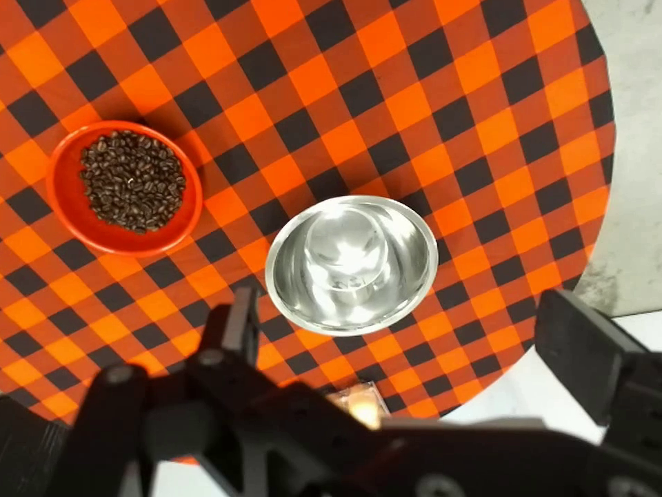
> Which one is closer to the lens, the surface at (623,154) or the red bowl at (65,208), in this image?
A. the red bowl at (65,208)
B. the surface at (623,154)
A.
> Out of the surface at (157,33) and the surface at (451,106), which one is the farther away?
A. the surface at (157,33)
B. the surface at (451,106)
B.
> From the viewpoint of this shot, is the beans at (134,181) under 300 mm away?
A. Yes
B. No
B.
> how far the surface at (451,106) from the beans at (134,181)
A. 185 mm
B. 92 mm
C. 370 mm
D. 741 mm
C.
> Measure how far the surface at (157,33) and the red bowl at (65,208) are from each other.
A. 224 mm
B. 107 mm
A.
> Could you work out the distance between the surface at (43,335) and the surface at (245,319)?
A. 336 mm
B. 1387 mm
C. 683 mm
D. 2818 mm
C.
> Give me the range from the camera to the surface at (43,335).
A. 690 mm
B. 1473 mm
A.
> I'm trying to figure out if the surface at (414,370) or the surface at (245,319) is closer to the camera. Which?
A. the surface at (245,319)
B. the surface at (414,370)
A.
